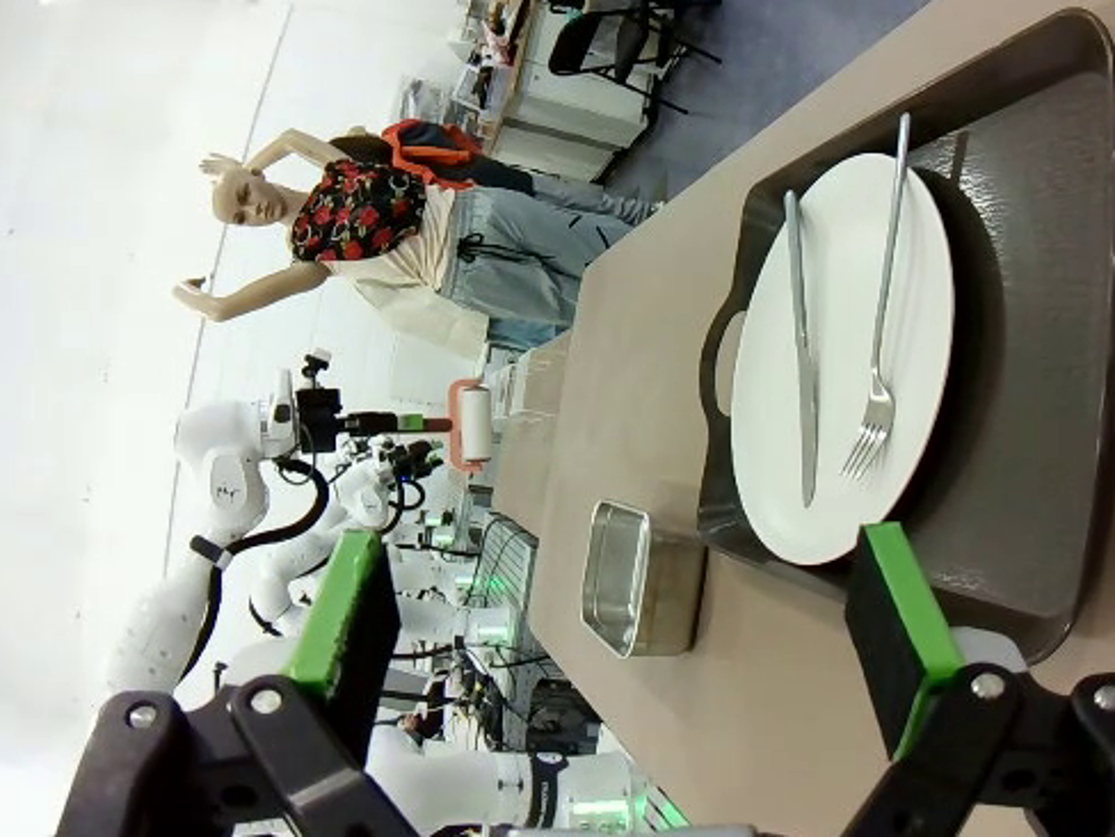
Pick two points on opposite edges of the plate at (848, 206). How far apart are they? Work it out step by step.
Physical size ≈ 25.2 cm
Opposite edges: (806, 562), (880, 155)
Size in pixels = sqrt((880 - 806)^2 + (562 - 155)^2) = 414 px
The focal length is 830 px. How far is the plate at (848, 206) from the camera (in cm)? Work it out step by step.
Distance from the camera = focal length * physical size / size in pixels = 830 * 25.2 / 414 = 50.5 cm
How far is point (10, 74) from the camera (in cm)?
344.1
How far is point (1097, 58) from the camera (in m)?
0.332
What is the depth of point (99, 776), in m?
0.078
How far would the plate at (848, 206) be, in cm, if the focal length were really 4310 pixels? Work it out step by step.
Distance from the camera = focal length * physical size / size in pixels = 4310 * 25.2 / 414 = 262.3 cm
